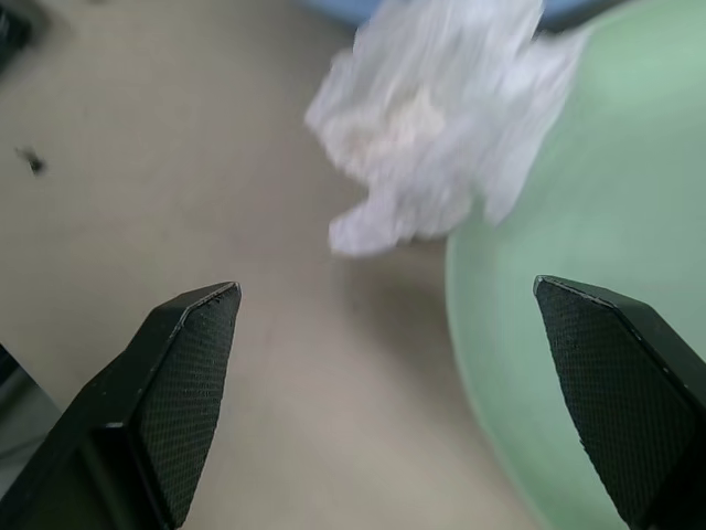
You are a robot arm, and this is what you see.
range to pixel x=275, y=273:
15.8 cm
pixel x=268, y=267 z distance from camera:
15.9 cm
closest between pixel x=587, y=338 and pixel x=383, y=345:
pixel x=587, y=338
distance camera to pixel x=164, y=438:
6.3 cm
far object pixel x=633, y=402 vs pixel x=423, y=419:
pixel x=423, y=419
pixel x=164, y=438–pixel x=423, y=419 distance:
9.1 cm
